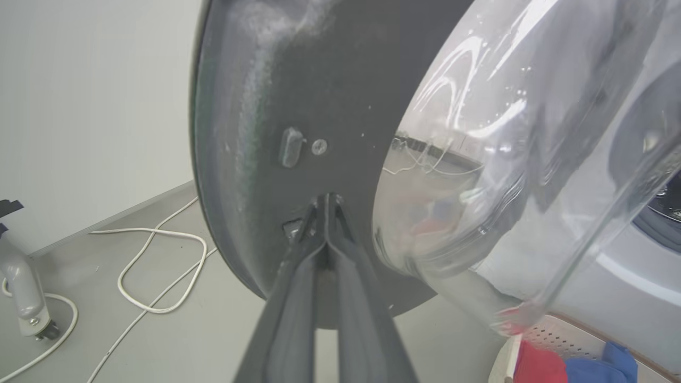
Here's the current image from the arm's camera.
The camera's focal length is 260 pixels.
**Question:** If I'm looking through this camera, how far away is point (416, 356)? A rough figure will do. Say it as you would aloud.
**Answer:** Fifty-two centimetres

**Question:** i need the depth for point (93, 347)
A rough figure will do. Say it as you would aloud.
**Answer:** Fifty centimetres

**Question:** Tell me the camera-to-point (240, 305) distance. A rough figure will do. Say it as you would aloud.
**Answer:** Sixty centimetres

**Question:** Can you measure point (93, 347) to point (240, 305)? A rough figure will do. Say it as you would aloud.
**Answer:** Twenty-nine centimetres

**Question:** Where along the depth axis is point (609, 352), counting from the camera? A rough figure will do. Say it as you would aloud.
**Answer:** Forty centimetres

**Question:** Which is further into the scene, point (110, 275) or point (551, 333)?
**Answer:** Point (110, 275)

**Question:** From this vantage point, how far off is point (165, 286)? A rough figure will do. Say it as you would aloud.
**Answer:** Sixty-two centimetres

